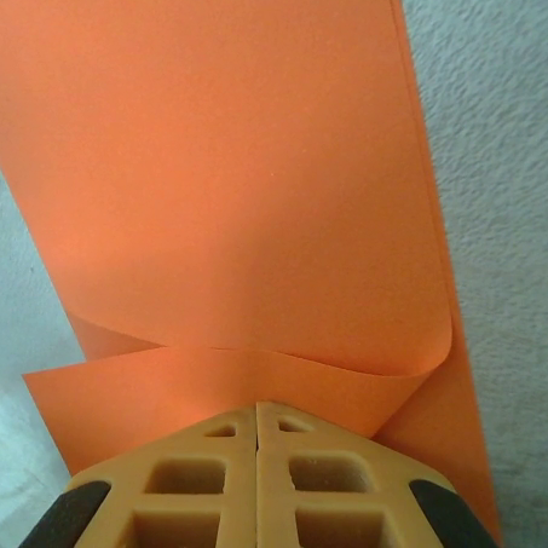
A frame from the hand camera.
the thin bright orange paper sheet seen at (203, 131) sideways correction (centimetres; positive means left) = 1
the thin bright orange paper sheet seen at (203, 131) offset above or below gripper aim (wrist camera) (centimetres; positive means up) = 6
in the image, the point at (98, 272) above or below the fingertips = above
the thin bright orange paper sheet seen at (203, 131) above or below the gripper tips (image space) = above
